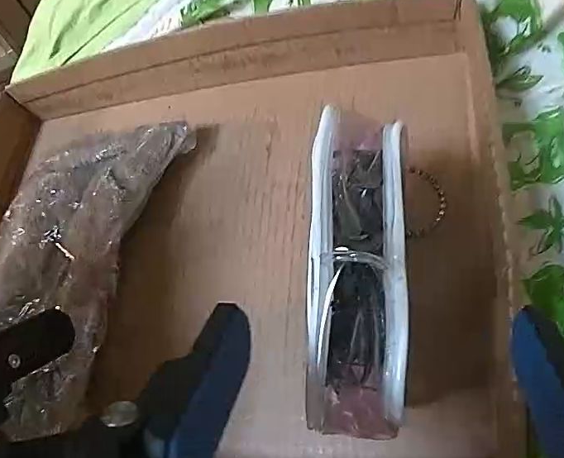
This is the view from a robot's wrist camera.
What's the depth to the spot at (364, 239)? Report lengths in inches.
About 5.1 inches.
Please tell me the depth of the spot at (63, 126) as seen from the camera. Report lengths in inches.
About 12.4 inches.
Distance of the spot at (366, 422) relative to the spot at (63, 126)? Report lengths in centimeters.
About 27.9 centimeters.
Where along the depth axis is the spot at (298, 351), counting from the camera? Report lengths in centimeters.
About 19.7 centimeters.
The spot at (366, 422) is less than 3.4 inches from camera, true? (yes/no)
No.
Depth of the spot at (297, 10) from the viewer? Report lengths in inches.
About 9.0 inches.
